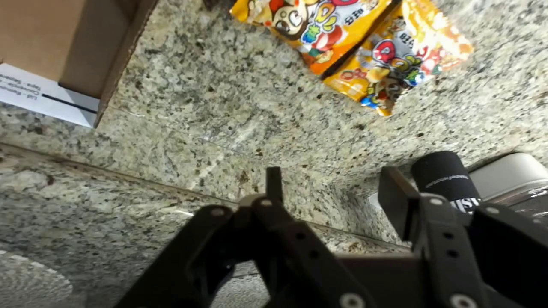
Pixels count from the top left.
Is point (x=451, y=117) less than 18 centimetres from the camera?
no

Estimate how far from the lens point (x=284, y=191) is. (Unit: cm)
44 centimetres

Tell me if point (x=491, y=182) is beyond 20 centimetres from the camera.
yes

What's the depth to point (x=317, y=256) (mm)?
87 millimetres

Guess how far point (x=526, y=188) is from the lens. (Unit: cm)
47 centimetres

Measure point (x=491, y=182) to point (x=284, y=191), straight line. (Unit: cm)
34 centimetres

